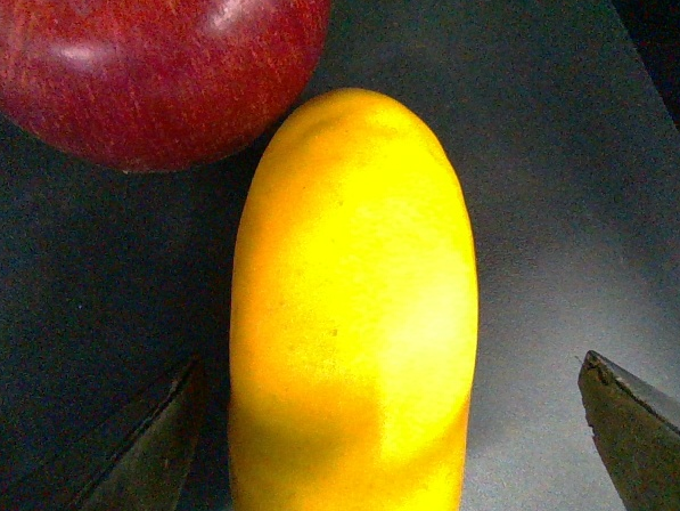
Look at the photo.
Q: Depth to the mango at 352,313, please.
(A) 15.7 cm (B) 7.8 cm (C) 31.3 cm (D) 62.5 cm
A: (B) 7.8 cm
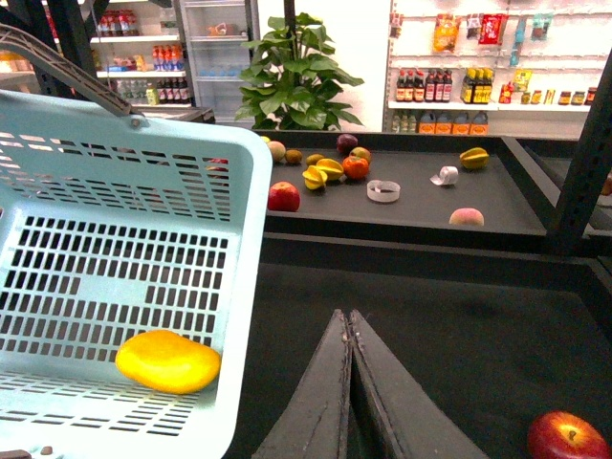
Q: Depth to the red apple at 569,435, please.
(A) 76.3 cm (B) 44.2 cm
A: (B) 44.2 cm
